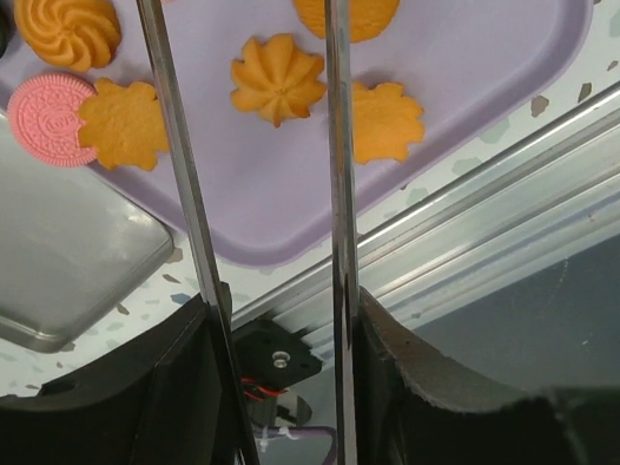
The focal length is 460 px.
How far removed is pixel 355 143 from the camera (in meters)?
0.213

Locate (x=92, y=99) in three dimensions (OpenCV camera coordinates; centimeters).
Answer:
(-9.4, -5.7, 19.6)

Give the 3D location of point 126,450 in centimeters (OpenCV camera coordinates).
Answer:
(-2.4, 2.9, 6.2)

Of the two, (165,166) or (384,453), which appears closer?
(384,453)

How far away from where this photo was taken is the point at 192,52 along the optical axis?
0.654 feet

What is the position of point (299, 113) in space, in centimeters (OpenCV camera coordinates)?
(-0.5, -5.4, 20.8)

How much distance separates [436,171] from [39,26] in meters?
0.194

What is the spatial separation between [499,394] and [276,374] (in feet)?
1.060

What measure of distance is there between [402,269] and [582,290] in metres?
0.119

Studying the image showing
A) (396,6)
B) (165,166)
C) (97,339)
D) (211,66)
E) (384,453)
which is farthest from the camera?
(97,339)

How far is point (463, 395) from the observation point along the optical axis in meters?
0.065

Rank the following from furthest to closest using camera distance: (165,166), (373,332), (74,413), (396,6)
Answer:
(165,166) → (396,6) → (373,332) → (74,413)

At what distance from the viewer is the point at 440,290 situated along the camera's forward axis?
11.88 inches

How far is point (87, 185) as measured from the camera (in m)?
0.255

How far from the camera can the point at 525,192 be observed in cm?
24.8

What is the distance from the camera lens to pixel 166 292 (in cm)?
31.6

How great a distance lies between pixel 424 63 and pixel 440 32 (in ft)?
0.046

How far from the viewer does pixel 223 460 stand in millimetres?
330

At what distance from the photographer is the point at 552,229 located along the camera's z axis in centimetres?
26.3

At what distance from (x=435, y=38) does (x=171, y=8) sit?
0.112 metres

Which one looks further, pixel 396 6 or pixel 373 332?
pixel 396 6

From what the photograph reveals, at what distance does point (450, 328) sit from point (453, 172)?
13.3cm

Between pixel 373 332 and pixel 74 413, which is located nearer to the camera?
pixel 74 413
